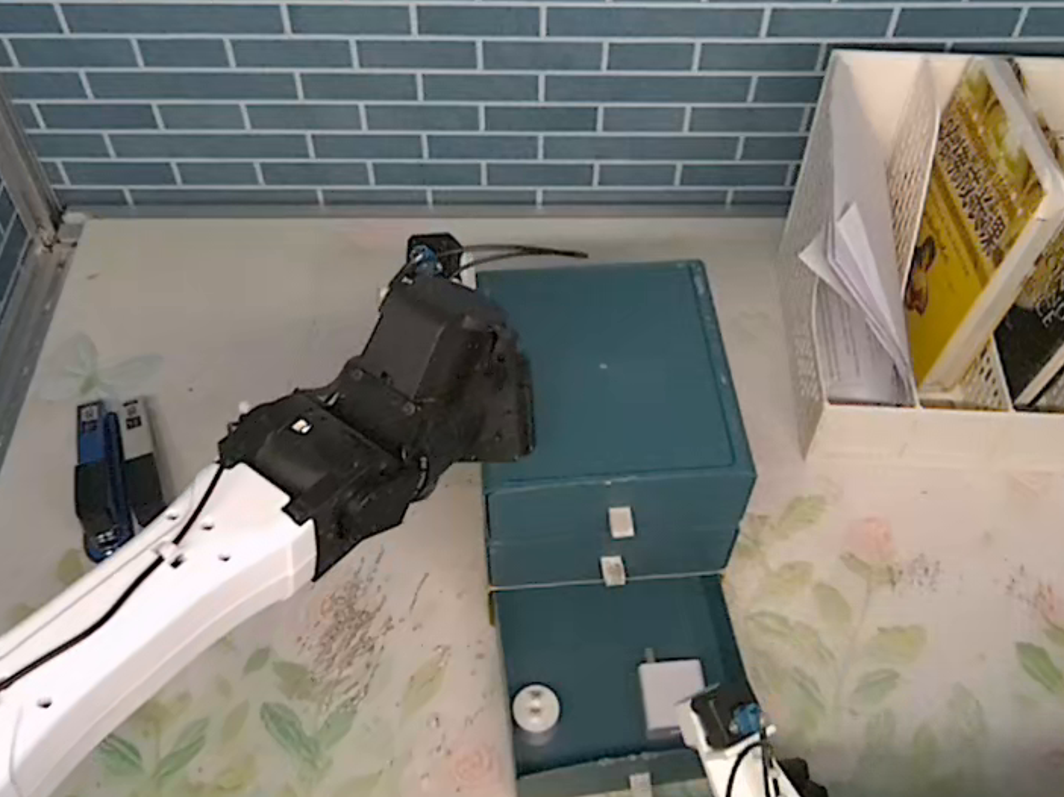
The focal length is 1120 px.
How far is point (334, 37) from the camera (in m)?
1.10
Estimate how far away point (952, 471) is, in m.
1.03
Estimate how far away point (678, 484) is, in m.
0.77
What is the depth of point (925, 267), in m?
1.06
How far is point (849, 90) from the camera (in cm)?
99.1
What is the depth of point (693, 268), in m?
0.89
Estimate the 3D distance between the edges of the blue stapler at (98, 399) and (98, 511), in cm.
11.8
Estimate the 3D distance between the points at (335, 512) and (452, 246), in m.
0.23
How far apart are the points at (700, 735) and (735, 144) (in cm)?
70.7
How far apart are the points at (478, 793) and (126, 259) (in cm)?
69.0
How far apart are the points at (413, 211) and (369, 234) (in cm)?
6.6
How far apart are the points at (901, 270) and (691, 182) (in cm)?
30.6
